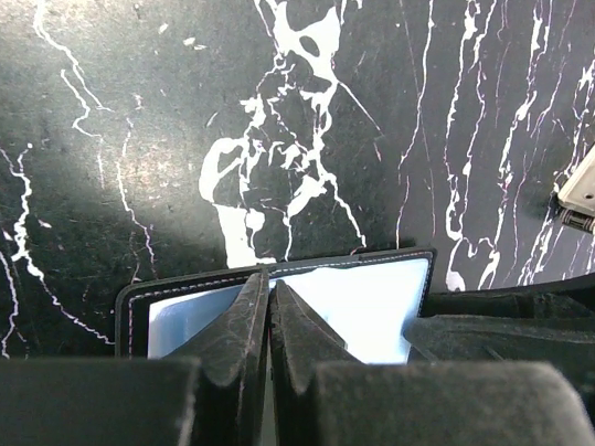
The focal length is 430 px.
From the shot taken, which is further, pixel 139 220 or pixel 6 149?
pixel 139 220

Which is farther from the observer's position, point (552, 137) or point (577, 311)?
point (552, 137)

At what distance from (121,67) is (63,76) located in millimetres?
14

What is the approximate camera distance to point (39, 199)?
0.101 m

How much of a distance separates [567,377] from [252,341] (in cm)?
15.7

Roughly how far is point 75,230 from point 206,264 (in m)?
0.043

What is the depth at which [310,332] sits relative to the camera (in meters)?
0.096

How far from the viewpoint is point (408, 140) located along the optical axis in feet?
0.626

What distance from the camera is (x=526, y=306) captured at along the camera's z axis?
214mm

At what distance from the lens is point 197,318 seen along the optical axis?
0.140 metres

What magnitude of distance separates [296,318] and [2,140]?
7.9cm

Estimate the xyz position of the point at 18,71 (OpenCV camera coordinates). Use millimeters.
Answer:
(-61, -33, 92)

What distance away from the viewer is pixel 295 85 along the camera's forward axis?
0.467 ft

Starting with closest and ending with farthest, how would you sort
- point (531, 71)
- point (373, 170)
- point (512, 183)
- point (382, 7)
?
point (382, 7) → point (373, 170) → point (531, 71) → point (512, 183)

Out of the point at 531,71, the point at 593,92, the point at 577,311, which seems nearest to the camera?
the point at 577,311

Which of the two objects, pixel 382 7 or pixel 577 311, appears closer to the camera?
pixel 382 7

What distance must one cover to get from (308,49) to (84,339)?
11.2 centimetres

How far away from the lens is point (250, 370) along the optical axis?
0.250 ft

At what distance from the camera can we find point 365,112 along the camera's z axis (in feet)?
0.550

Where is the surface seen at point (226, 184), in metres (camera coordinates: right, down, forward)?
(-0.022, -0.012, 0.136)

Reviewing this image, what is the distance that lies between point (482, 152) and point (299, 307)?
0.169 metres

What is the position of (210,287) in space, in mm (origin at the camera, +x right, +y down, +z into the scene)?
(-29, 21, 140)

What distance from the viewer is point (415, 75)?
0.181m
